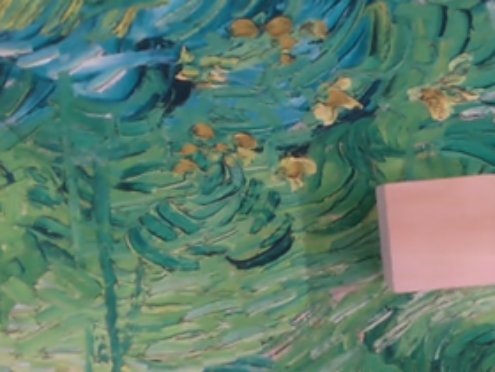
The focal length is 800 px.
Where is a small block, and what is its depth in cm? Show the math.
Position in the image: (439, 213)
Endpoints: (436, 179), (446, 286)
Size in the image = √((446 − 436)² + (286 − 179)²) = 107 px
Real size ≈ 5.7 cm
Distance = focal length × real size / size in the image = 800 × 5.7 / 107 = 42.6 cm
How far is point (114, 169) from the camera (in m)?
0.473
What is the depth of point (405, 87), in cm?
48.2
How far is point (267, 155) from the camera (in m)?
0.477
